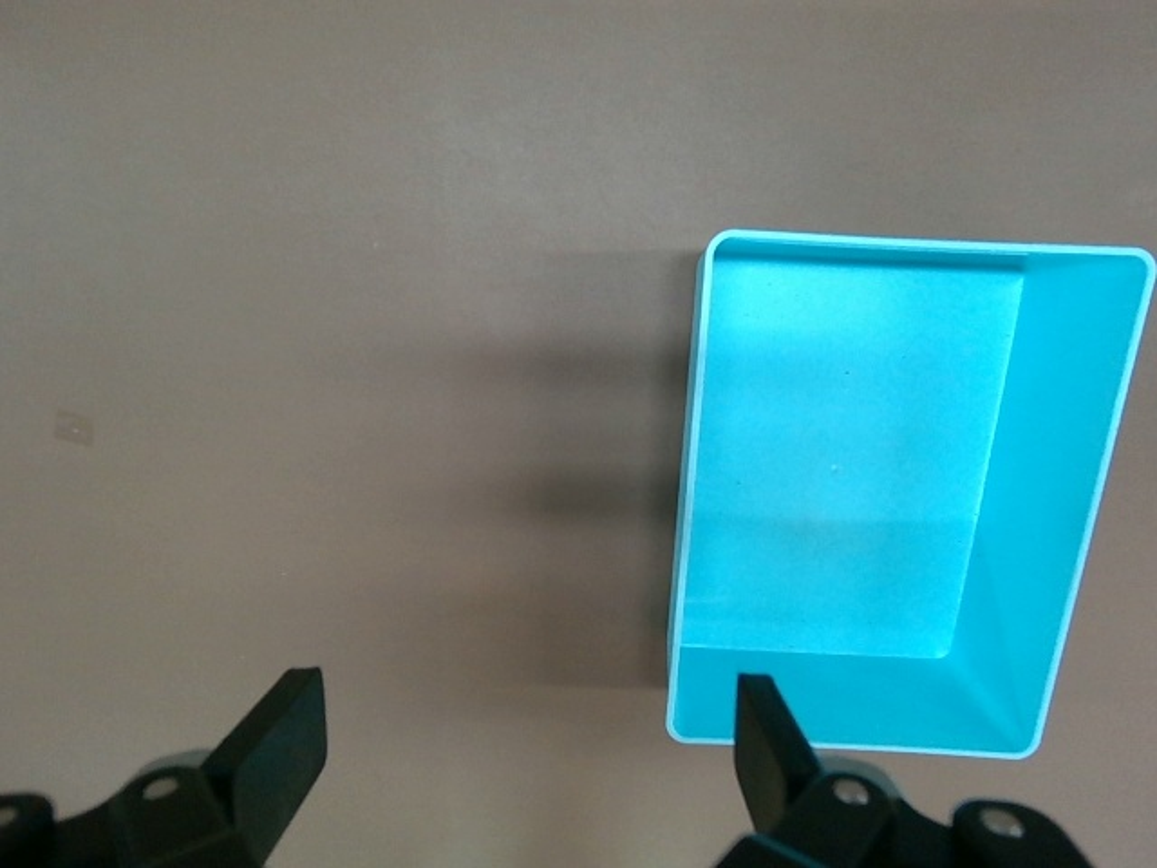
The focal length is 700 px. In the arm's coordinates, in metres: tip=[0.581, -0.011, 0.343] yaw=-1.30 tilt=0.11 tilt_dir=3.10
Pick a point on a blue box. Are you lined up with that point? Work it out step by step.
Blue box: pixel (906, 405)
Spot straight below the gripper: (579, 411)
Offset right in the picture: about 0.234 m
Offset up in the picture: about 0.002 m
Picture right, in the arm's axes = (cos(yaw), sin(yaw)) = (cos(-1.30), sin(-1.30)) = (0.267, -0.964)
Picture up, in the arm's axes = (-sin(yaw), cos(yaw)) = (0.964, 0.267)
Move = offset right * picture right + offset up * picture up = 0.234 * (0.267, -0.964) + 0.002 * (0.964, 0.267) = (0.064, -0.225) m
New position = tip + move = (0.581, -0.011) + (0.064, -0.225) = (0.645, -0.236) m
Length of the move = sqrt(0.064^2 + (-0.225)^2) = 0.234 m
Lined up (within 0.02 m)? 0.234 >= 0.02, so no
